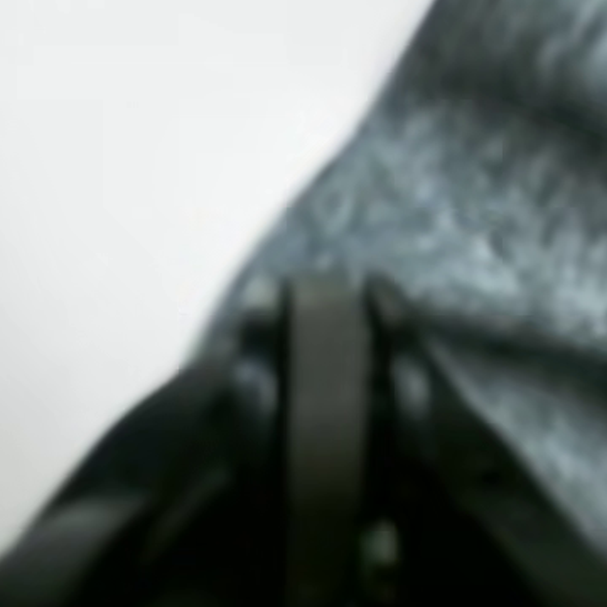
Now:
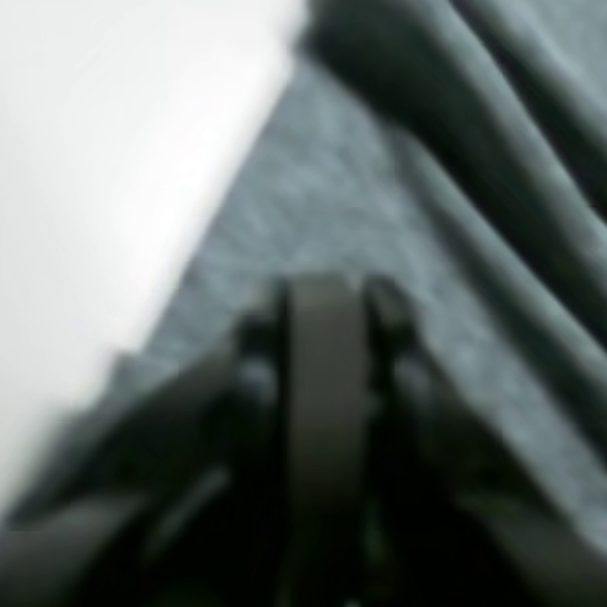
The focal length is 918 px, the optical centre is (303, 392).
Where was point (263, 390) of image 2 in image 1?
on the gripper
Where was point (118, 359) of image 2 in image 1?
out of view
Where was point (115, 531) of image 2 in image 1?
on the gripper
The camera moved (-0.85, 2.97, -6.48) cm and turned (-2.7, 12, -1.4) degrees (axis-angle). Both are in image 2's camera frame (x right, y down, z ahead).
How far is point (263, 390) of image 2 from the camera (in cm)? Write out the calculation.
Match in image 1: it moves with the camera, so can't triangulate
Estimated depth ≈ 10.1 cm
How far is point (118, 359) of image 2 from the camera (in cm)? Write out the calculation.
Match in image 1: out of view, so can't triangulate
Estimated depth ≈ 17.1 cm
